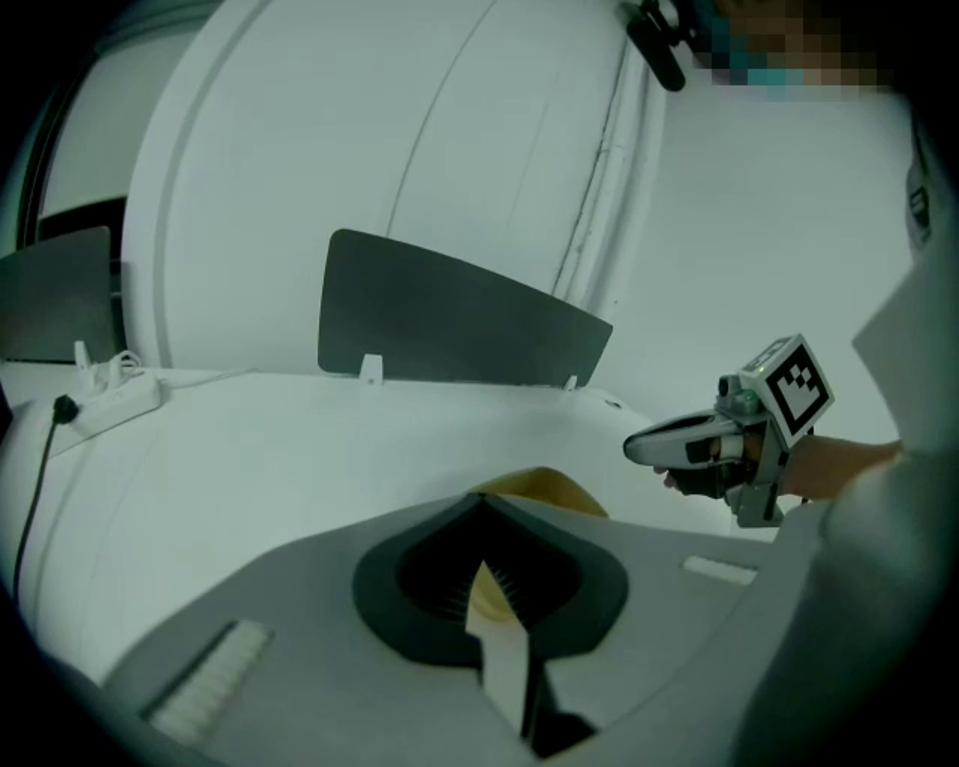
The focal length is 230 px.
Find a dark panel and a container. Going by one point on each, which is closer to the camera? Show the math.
Dark panel: pixel (451, 322), depth ≈ 42.1 cm
Container: pixel (543, 487), depth ≈ 25.7 cm
Depths: 25.7 < 42.1
Answer: container
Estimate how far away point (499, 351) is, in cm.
51.2
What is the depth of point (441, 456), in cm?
29.3
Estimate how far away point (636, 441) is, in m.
0.186
